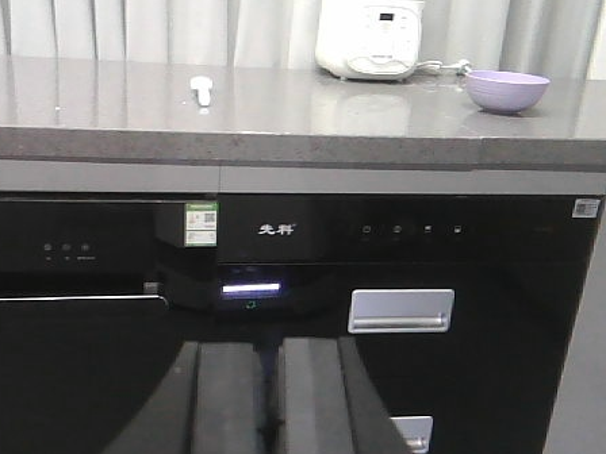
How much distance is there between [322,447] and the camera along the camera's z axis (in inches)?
3.32

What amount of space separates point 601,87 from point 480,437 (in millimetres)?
837

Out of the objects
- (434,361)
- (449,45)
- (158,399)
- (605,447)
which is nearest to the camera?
(158,399)

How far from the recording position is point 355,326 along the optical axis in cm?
105.8

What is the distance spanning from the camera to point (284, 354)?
106 millimetres

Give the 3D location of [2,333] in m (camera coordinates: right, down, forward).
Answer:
(-0.423, 0.150, 0.925)

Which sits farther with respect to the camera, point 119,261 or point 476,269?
point 476,269

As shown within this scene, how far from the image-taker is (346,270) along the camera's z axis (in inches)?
40.24

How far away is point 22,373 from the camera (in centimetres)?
95.6

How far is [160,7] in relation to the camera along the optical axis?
56.21 inches

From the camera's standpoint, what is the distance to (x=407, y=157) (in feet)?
3.147

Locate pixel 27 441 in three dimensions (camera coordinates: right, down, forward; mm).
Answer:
(-415, 324, 998)

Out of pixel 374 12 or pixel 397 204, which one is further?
pixel 374 12

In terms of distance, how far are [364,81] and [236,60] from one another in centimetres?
30.2

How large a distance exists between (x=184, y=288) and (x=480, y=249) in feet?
1.504

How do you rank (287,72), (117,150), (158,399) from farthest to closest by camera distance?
(287,72) → (117,150) → (158,399)

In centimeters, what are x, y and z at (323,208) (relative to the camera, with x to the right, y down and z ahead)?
(3.0, -2.6, 97.7)

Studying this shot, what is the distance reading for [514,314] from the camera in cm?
110.8

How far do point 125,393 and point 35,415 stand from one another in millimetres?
133

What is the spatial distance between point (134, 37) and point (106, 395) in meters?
0.800

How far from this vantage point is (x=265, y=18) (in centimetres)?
147.6

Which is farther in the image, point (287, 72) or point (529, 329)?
point (287, 72)

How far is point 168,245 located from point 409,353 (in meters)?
0.433
